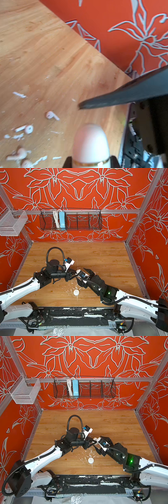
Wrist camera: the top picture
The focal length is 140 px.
Prompt: Camera distance of the charging case seen at 90,141? No need to be exact. Reply in plain English.
Response: The estimated depth of the charging case seen at 90,141 from the camera is 8 cm.

Prompt: How far away from the viewer does the others seen at 26,128 sit? No need to be exact. Reply in plain English.
Response: Relative to the camera, the others seen at 26,128 sit at a depth of 30 cm.

Prompt: Say whether point 82,12 is located less than 150 cm from the camera that shot this. (Y/N)
Response: Y

Prompt: How far from the camera would you say point 133,98 is? No need to be exact. Reply in plain English.
Response: The distance from the camera to point 133,98 comes out to 9 cm.

Prompt: Checking: how far is point 143,120 from my camera right now? No need to be exact. Reply in plain English.
Response: The distance from the camera to point 143,120 is 14 cm.

